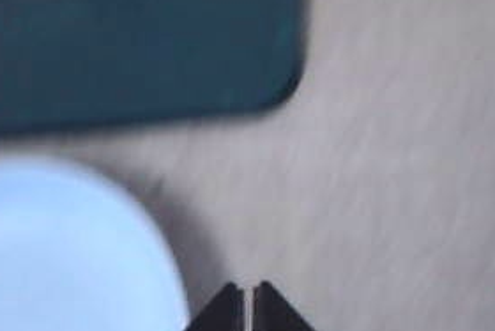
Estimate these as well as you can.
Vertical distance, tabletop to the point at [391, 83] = 0.000 metres
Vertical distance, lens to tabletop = 0.283 metres
